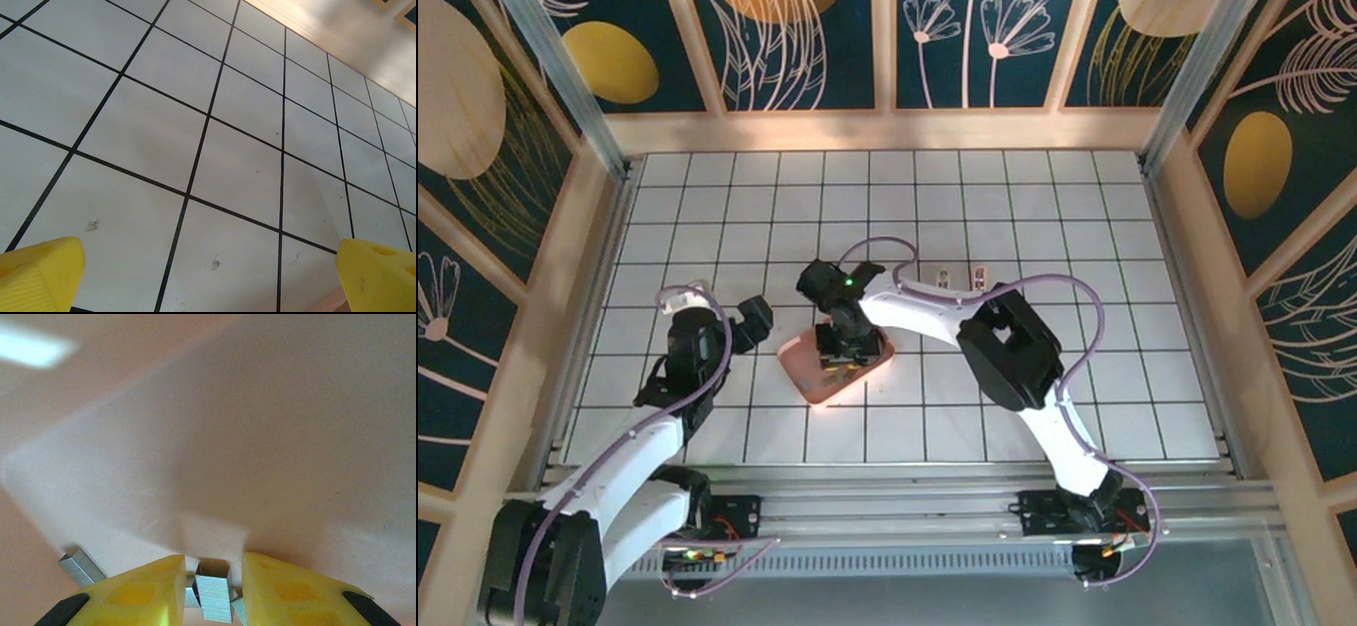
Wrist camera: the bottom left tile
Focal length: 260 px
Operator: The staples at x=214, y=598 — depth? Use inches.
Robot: about 4.0 in
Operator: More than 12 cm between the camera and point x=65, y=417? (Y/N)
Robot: N
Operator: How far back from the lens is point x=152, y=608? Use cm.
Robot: about 5.8 cm
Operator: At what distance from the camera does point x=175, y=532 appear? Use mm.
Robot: about 94 mm
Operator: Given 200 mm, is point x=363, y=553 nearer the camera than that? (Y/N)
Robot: Y
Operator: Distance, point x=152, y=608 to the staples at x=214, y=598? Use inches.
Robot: about 2.0 in
